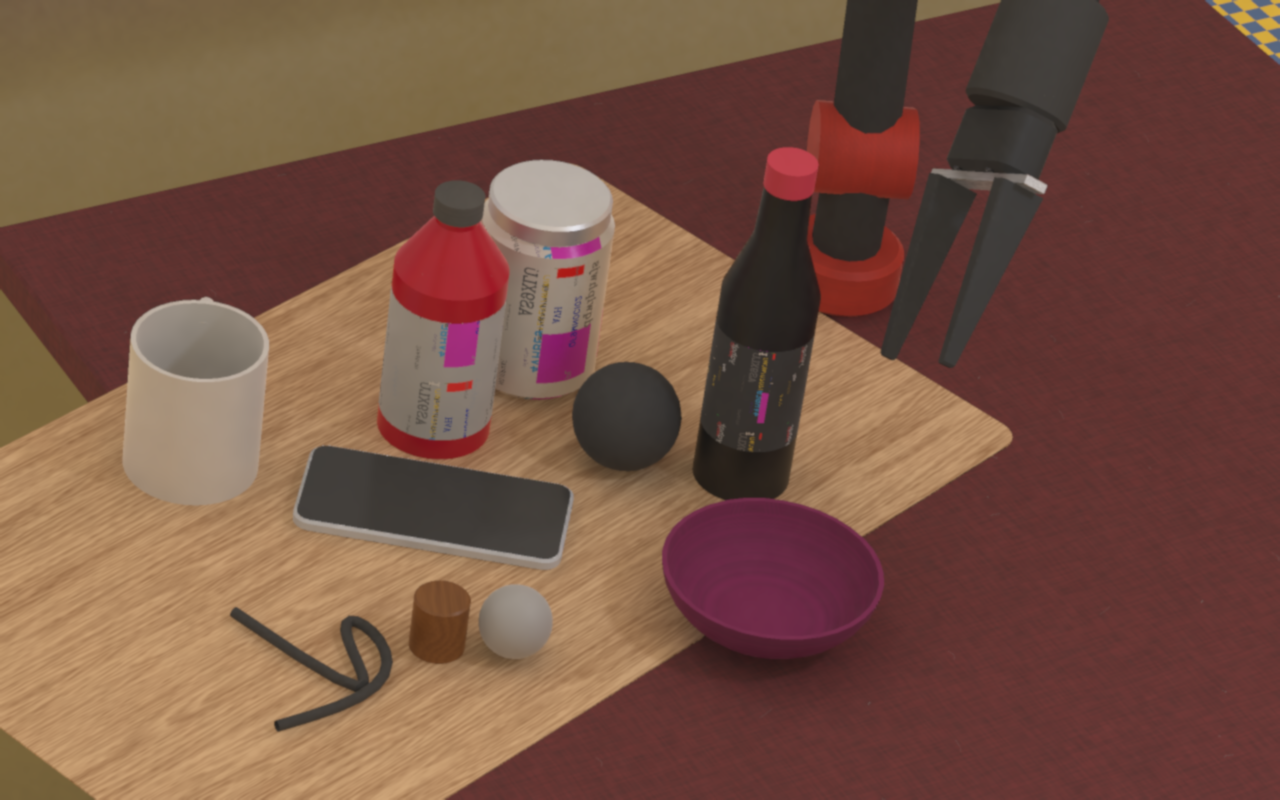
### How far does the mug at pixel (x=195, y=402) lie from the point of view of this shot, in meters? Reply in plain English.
The camera is 2.74 m from the mug at pixel (x=195, y=402).

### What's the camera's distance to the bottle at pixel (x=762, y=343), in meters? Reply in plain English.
Maybe 2.78 m.

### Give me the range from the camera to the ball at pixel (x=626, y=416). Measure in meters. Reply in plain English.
I'd say 2.82 m.

